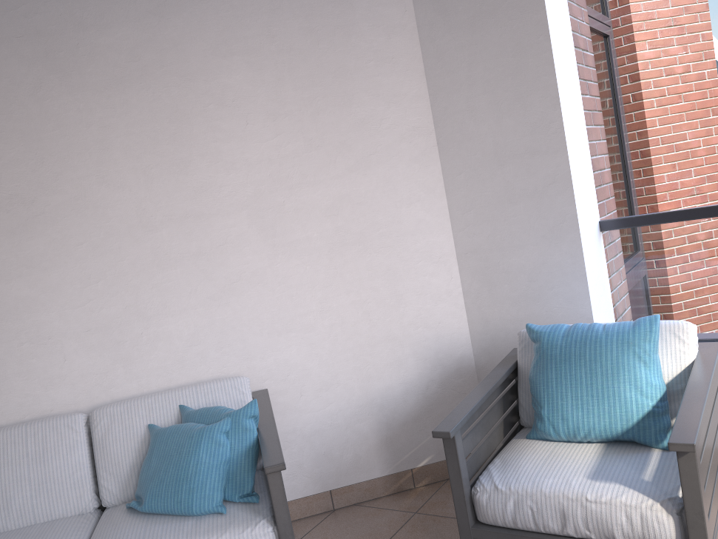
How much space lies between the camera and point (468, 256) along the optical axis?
3088mm

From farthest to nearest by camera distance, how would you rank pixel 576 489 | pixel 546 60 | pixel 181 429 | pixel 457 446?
pixel 546 60, pixel 181 429, pixel 457 446, pixel 576 489

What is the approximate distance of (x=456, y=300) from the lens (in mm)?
3136

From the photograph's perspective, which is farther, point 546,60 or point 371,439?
point 371,439

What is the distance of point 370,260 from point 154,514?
139cm

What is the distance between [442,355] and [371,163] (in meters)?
0.97

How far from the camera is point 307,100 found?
294 centimetres

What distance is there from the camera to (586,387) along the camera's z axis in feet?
7.51

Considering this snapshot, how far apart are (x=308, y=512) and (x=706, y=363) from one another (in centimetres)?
183

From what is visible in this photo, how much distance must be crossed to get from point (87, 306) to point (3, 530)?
3.00ft

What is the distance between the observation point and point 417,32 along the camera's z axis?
9.90ft

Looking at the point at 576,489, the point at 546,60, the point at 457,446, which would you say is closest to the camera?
the point at 576,489

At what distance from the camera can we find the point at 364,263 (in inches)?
120

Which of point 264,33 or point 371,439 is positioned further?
point 371,439

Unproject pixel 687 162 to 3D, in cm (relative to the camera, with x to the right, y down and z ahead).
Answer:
(255, -83, 510)

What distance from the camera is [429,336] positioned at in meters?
3.12

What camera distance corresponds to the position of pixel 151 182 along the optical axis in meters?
2.83

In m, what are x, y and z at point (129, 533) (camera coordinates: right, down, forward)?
(-0.80, 0.91, 2.27)

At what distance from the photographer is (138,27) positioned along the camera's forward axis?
2783 millimetres

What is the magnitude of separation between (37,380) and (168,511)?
922 millimetres

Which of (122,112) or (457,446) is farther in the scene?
(122,112)

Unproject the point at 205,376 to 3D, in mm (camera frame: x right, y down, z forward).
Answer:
(-687, 477, 2926)

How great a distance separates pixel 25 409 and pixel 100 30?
1633mm
